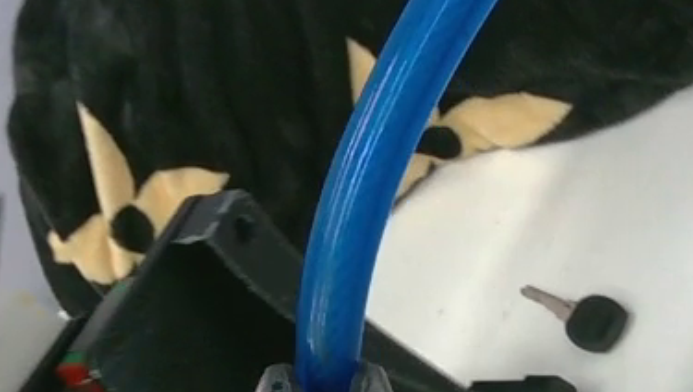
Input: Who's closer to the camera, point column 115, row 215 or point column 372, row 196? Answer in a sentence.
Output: It looks like point column 372, row 196 is nearer.
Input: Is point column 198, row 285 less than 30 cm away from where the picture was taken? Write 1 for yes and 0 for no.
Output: 1
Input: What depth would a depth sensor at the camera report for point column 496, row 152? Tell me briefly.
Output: 47.6 cm from the camera.
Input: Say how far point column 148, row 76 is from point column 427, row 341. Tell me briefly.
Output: Just about 21.9 cm.
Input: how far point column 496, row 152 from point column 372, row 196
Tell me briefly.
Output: Looks like 35.5 cm.
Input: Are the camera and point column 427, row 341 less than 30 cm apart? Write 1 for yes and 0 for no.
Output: 0
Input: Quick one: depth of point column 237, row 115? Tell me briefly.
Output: 46.2 cm from the camera.
